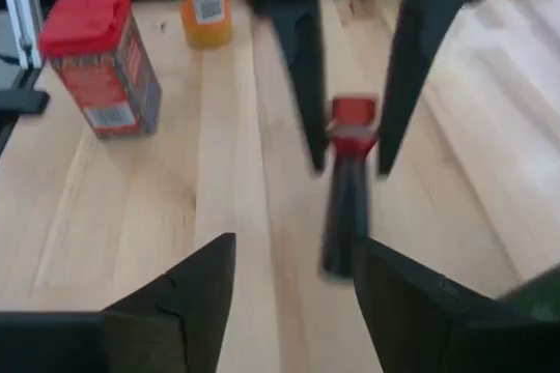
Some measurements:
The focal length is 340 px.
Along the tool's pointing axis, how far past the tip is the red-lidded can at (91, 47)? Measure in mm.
114
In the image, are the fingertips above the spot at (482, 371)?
yes
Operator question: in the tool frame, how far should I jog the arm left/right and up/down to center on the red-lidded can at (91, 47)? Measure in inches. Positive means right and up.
[-4.5, 2.5]
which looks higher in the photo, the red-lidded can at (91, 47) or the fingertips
the red-lidded can at (91, 47)
